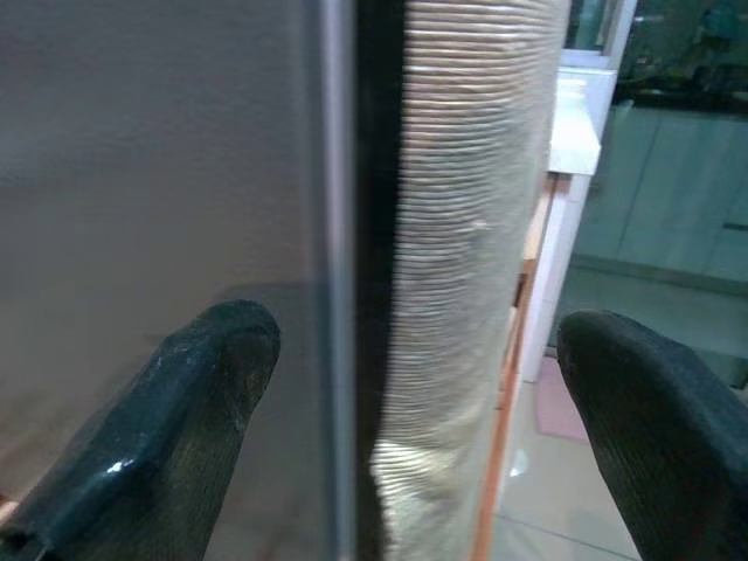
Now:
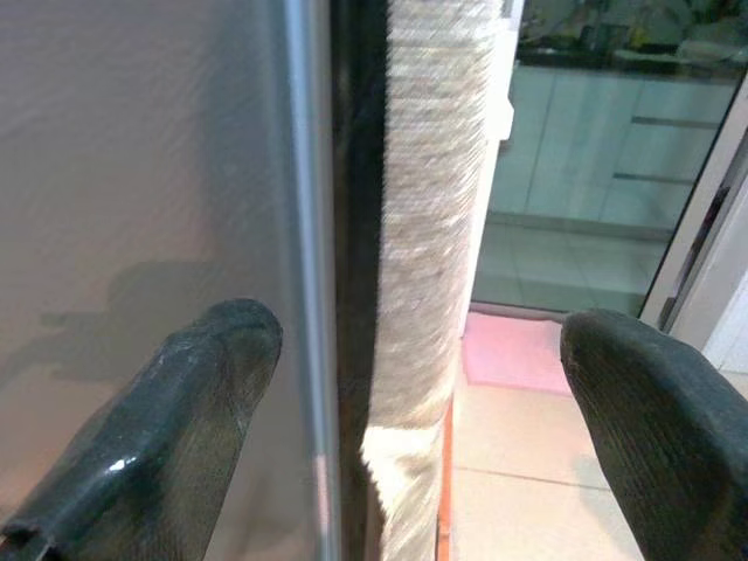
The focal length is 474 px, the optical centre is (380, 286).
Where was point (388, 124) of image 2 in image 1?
[405, 119]
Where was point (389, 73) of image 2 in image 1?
[407, 67]
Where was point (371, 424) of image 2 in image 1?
[382, 438]
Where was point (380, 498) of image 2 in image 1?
[387, 515]
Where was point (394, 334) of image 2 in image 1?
[410, 342]
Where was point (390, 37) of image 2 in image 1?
[408, 31]
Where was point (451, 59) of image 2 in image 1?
[477, 55]
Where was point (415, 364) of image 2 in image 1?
[433, 377]
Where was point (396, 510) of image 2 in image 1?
[407, 532]
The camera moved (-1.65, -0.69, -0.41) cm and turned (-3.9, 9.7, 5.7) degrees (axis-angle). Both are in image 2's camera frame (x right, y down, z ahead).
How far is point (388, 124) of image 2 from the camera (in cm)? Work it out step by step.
In image 1: (405, 119)
Lens distortion: small
Without the rotation = (405, 119) rotated by (3.9, -9.7, -5.7) degrees = (305, 82)
Parallax in x = 305 - 388 = -83 px
Pixels from centre = 305 - 380 = -75 px
Depth = (focal length * move right - pixels from centre * move ahead) / parallax = (474 * (-1.65) - (-75) * (-0.41)) / (-83) = (-782.1 - 30.75) / (-83) = -812.85 / (-83) = 9.8 cm
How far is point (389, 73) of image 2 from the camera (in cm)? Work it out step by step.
In image 1: (407, 67)
Lens distortion: small
Without the rotation = (407, 67) rotated by (3.9, -9.7, -5.7) degrees = (302, 27)
Parallax in x = 302 - 389 = -87 px
Pixels from centre = 302 - 380 = -78 px
Depth = (focal length * move right - pixels from centre * move ahead) / parallax = (474 * (-1.65) - (-78) * (-0.41)) / (-87) = (-782.1 - 31.98) / (-87) = -814.08 / (-87) = 9.4 cm
